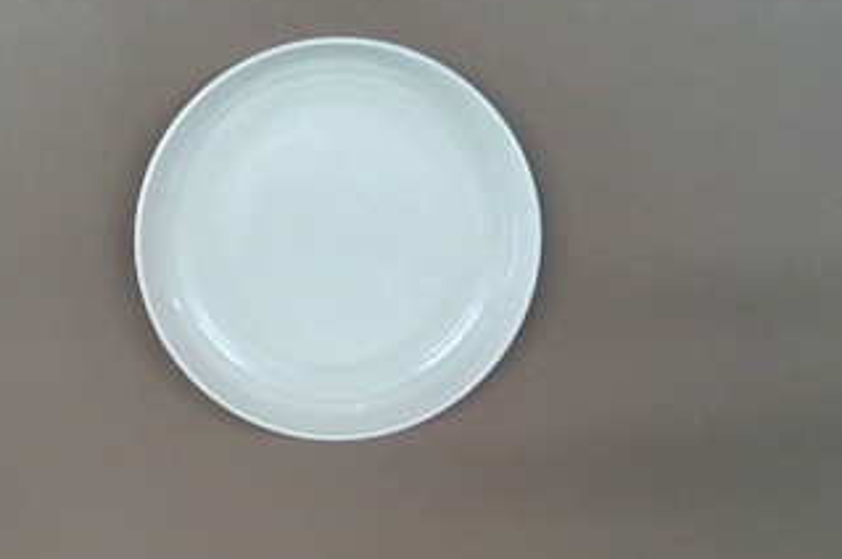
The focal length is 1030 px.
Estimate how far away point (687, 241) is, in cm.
51.9
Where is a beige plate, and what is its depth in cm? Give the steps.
Pixel: (341, 241)
Edges: (133, 239), (542, 239)
Size in the image = 542 - 133 = 409 px
Actual size ≈ 20.1 cm
Depth = focal length × actual size / size in the image = 1030 × 20.1 / 409 = 50.6 cm
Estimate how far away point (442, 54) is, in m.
0.496
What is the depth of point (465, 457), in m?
0.557
